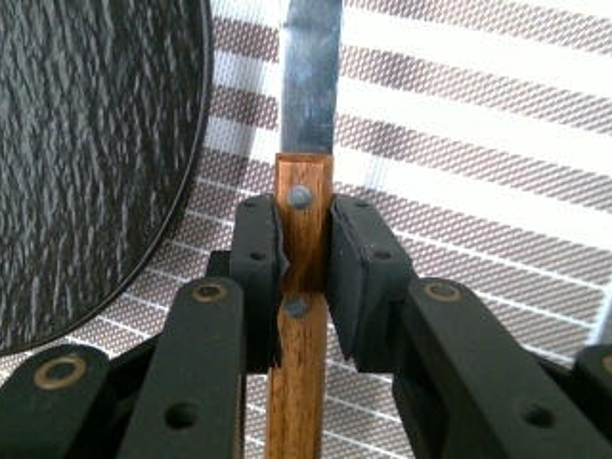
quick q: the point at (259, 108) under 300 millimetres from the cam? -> Yes.
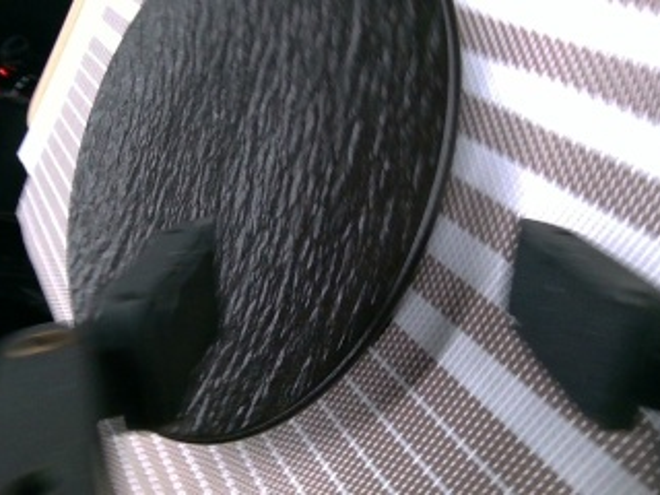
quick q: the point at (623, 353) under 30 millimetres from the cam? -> No.
